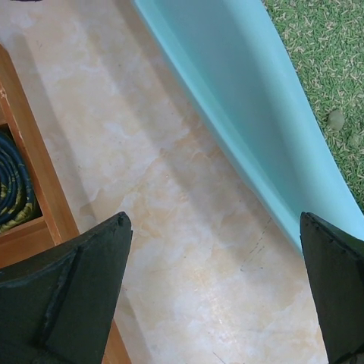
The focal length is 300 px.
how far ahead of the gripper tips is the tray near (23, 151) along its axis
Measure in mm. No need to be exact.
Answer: About 87 mm.
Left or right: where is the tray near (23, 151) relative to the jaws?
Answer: Left.
